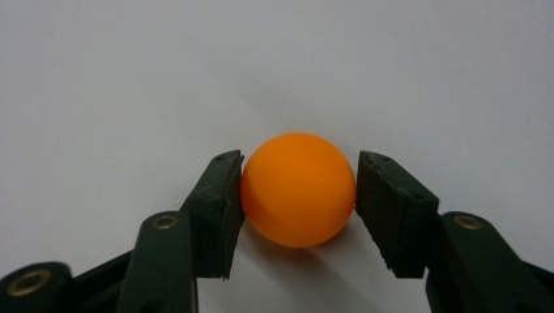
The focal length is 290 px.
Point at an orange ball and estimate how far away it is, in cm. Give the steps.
Pixel: (298, 181)
Endpoints: (297, 133), (297, 247)
Apparent size = 247 - 133 = 114 px
Real size ~ 3.4 cm
Distance = focal length * real size / apparent size = 290 * 3.4 / 114 = 8.6 cm
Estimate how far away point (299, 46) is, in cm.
15.0
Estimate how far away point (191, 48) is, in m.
0.14
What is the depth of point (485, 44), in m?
0.16
